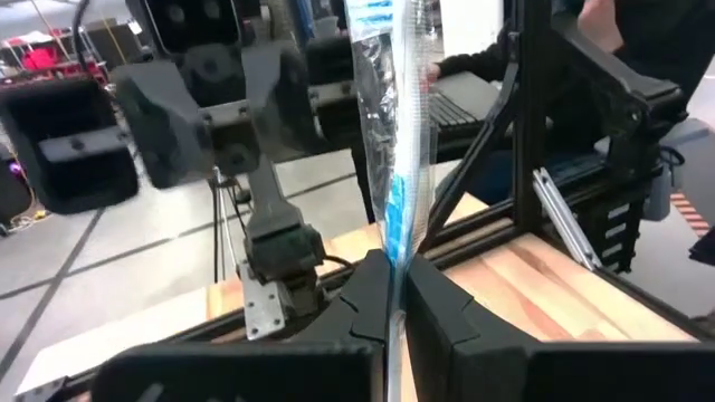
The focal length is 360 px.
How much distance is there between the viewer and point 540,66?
1.383 feet

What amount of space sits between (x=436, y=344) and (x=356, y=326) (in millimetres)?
16

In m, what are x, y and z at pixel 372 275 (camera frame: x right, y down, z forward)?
(0.003, 0.017, 0.087)

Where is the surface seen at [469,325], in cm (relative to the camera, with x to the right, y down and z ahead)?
(1.9, 2.1, 6.4)

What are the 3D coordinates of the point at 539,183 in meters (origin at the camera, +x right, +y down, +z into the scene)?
(0.255, -0.030, 0.517)

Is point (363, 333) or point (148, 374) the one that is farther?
point (363, 333)

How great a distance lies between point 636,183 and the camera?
1.942ft

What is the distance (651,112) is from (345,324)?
60.5 cm

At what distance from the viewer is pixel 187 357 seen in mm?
35

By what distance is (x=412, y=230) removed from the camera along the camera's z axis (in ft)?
0.310

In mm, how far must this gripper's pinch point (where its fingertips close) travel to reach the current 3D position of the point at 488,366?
63

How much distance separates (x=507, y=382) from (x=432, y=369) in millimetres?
30

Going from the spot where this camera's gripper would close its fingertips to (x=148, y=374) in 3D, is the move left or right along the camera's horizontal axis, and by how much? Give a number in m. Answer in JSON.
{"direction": "left", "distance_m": 0.031}

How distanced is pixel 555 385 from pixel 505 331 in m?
0.027

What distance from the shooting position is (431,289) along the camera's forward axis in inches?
3.12

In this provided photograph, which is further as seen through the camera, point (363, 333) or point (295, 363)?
point (363, 333)

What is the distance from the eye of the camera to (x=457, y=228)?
62.3 cm

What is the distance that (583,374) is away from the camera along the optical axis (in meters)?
0.036

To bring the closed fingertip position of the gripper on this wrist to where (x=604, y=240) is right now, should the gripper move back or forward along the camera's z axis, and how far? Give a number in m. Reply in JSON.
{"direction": "forward", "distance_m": 0.532}

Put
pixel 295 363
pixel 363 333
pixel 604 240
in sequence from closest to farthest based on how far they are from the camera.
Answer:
pixel 295 363
pixel 363 333
pixel 604 240

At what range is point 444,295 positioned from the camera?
0.077m

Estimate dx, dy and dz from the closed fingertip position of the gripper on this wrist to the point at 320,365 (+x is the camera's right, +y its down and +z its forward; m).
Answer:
(-0.014, -0.003, -0.074)

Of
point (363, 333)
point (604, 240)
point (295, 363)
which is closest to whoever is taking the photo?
point (295, 363)

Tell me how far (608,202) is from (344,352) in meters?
0.712

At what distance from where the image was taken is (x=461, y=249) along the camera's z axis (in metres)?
0.598

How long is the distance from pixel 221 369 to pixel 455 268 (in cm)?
59.7
